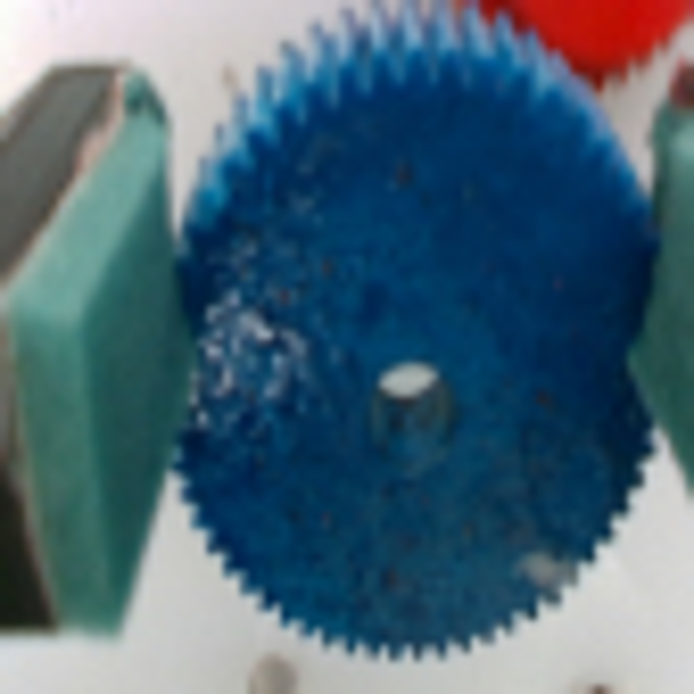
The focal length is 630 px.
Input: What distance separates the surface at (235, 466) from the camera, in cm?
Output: Approximately 10.1 cm
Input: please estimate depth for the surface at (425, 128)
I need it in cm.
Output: Approximately 8.6 cm
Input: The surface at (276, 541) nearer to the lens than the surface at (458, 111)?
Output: Nope
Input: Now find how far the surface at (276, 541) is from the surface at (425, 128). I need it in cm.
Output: Approximately 7.2 cm
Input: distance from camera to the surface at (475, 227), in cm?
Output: Approximately 8.9 cm
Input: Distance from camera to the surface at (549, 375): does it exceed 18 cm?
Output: Nope
